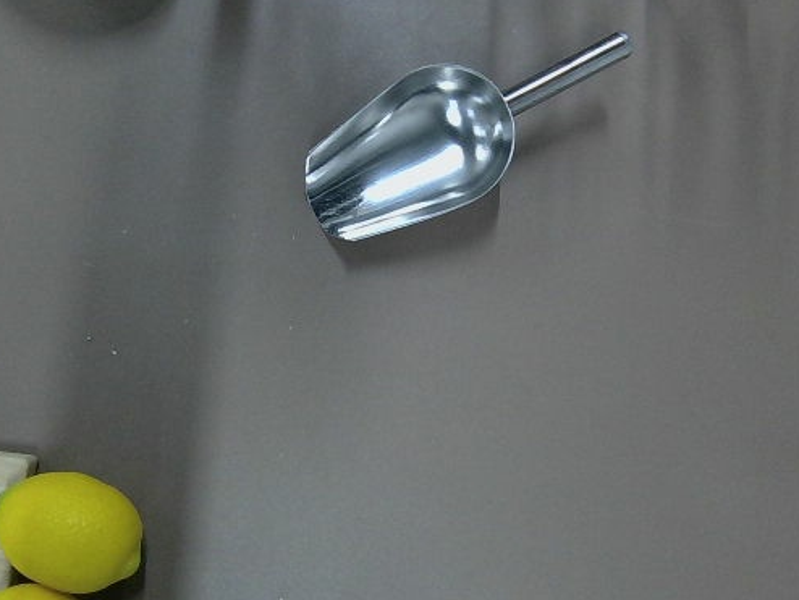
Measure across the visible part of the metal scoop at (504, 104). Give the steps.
Actual span ≈ 23.8 cm
Endpoints: (309, 202), (627, 43)
Span in pixels = √((627 − 309)² + (202 − 43)²) = 356 px
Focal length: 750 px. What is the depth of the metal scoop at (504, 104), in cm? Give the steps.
Depth = focal length × actual span / span in pixels = 750 × 23.8 / 356 = 50.1 cm
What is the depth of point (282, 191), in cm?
52.6
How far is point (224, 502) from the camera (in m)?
0.499
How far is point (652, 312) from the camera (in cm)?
53.9
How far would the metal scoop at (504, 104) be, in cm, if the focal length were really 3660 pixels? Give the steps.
Depth = focal length × actual span / span in pixels = 3660 × 23.8 / 356 = 244.7 cm
